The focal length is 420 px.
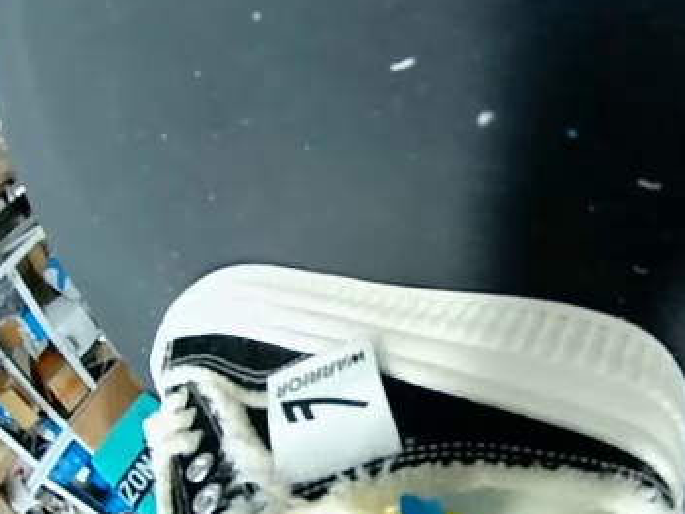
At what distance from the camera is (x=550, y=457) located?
0.073m

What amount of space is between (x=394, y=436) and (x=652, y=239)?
79 mm

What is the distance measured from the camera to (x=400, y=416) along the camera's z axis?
0.321 ft

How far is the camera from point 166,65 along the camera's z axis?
5.35 inches

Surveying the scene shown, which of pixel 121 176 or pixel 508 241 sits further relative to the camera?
pixel 121 176

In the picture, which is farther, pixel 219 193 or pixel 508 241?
pixel 219 193

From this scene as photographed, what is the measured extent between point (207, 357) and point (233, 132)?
0.081 meters

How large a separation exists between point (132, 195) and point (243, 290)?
105 mm

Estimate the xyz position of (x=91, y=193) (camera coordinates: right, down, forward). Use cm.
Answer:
(-17.1, -5.2, 24.3)

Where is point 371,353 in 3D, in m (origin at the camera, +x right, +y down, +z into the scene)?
(0.008, 0.027, 0.113)

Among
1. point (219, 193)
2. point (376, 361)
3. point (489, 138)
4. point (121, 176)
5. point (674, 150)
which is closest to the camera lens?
point (674, 150)

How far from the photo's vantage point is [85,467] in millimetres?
2521

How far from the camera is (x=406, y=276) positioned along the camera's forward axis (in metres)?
0.131

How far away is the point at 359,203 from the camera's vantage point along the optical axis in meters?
0.125

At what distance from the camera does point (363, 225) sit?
12.9 cm

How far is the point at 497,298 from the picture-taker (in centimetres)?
10.9

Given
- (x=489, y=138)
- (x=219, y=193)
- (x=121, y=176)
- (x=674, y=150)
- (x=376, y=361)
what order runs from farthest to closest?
1. (x=121, y=176)
2. (x=219, y=193)
3. (x=376, y=361)
4. (x=489, y=138)
5. (x=674, y=150)

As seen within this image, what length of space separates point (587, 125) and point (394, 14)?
0.050m

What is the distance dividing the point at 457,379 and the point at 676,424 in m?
0.058

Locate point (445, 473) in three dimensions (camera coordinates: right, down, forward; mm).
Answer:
(23, 49, 82)

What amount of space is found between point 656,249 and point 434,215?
0.194ft

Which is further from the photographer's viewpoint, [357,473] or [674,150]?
[357,473]

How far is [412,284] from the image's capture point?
131 mm
